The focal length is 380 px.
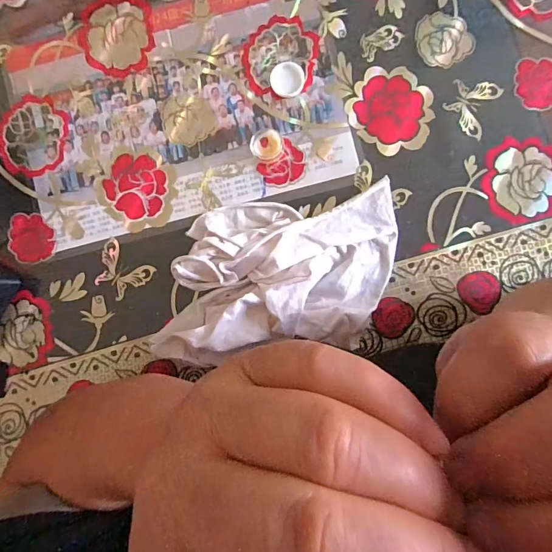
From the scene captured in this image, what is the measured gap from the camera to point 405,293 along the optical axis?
34.9 cm

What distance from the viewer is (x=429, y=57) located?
35.4 centimetres

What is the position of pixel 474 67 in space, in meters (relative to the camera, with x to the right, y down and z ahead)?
(0.181, -0.190, 0.350)

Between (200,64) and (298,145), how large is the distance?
0.398ft

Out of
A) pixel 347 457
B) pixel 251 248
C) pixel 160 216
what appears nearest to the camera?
pixel 347 457

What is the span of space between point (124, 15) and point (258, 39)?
13.0 cm

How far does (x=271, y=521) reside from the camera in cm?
7.3

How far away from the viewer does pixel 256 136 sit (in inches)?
13.88

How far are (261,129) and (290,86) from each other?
0.157ft

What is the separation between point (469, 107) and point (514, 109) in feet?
0.13

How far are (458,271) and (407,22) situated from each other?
23.3cm

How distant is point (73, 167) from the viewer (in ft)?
1.20

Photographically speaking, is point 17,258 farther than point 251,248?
Yes

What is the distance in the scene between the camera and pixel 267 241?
1.082ft

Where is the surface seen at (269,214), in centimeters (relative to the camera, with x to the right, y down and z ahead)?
(-0.6, -5.6, 35.1)

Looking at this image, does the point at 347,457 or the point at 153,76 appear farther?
the point at 153,76

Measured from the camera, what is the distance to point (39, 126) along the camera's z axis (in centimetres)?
36.7

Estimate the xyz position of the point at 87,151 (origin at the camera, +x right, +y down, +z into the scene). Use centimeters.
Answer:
(-17.9, -11.8, 36.5)

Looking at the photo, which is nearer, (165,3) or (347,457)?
(347,457)

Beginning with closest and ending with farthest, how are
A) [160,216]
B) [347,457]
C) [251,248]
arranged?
[347,457], [251,248], [160,216]

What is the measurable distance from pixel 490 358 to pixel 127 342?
0.33 meters

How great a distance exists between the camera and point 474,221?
34.7 centimetres

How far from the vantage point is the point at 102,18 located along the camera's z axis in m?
0.36
